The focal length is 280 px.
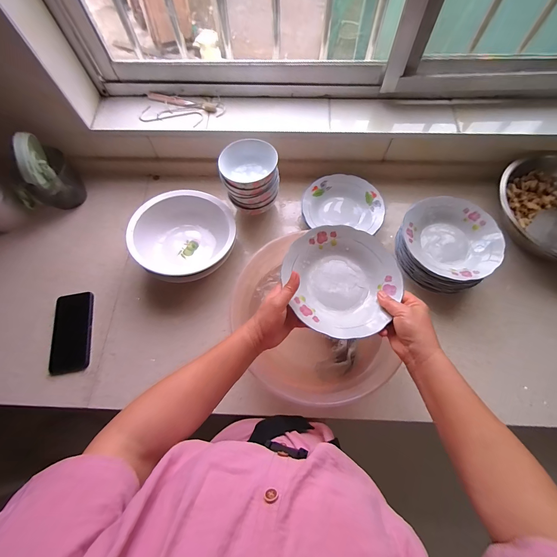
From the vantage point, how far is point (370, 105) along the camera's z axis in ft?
2.317

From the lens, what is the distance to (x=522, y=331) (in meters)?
0.583

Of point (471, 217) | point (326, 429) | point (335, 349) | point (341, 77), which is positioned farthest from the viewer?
point (341, 77)

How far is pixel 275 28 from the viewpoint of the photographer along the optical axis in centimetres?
61.5

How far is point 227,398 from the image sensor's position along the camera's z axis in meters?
0.534

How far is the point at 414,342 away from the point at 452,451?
13.0cm

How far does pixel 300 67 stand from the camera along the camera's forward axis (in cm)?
65.4

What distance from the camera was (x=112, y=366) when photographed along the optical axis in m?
0.591

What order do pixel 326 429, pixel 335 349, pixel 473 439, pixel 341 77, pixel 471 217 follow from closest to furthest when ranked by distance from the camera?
pixel 473 439 → pixel 326 429 → pixel 335 349 → pixel 471 217 → pixel 341 77

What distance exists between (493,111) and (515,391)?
66.1cm

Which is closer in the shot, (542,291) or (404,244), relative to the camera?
(404,244)

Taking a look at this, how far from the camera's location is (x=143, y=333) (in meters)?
0.625

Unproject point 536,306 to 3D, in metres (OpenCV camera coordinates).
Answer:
(0.573, 0.062, 0.612)

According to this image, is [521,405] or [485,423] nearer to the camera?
[485,423]

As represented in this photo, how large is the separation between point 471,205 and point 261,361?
0.552 meters

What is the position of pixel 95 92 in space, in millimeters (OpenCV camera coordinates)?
(-460, -467, 694)

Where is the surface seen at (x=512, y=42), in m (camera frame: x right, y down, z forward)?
(0.519, -0.523, 0.611)

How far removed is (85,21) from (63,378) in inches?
29.90

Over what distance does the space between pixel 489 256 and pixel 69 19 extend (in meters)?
1.021

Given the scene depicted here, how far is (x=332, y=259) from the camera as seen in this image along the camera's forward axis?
1.629 ft

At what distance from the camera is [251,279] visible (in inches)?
21.62

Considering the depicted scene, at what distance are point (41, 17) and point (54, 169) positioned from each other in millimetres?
301
